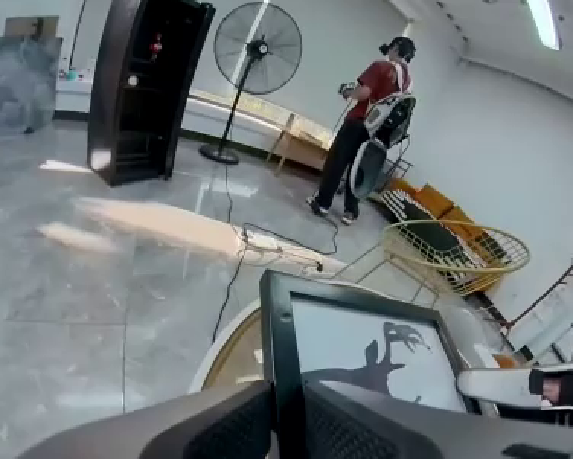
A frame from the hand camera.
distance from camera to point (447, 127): 290.5 cm
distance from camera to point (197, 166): 181.1 cm
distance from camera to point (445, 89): 294.2 cm
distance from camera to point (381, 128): 164.4 cm
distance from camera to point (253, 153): 274.5 cm
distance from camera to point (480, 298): 223.5 cm
